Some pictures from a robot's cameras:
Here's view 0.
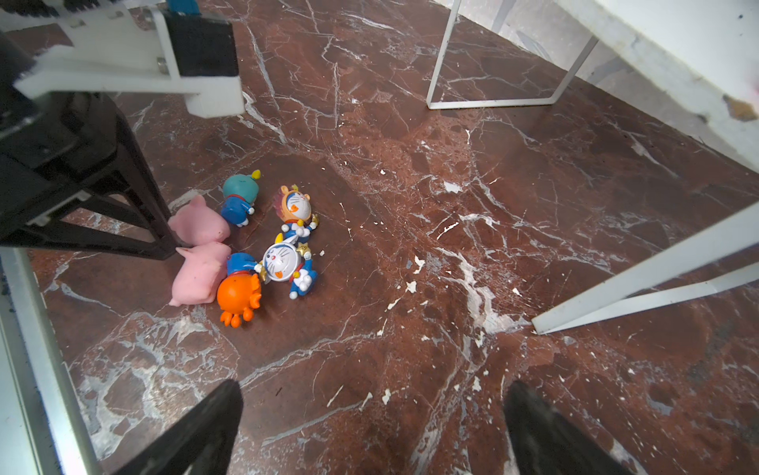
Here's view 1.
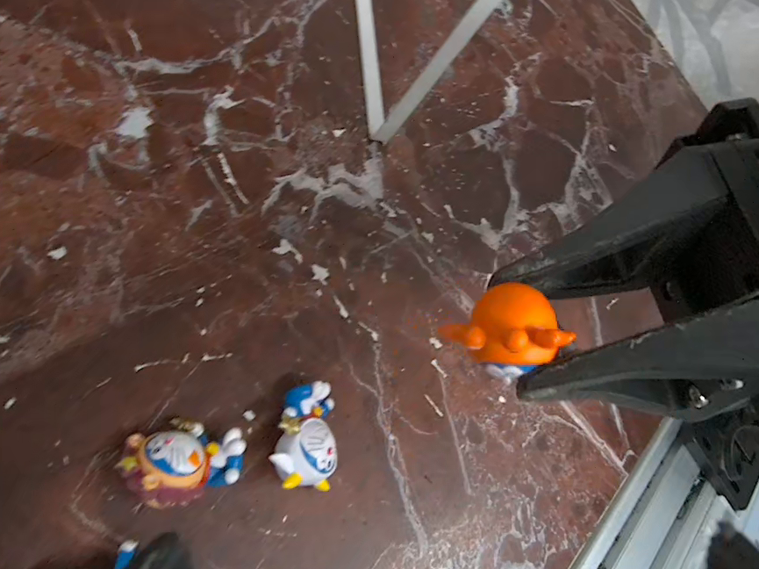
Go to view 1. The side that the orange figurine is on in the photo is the right.
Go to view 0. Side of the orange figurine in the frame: left.
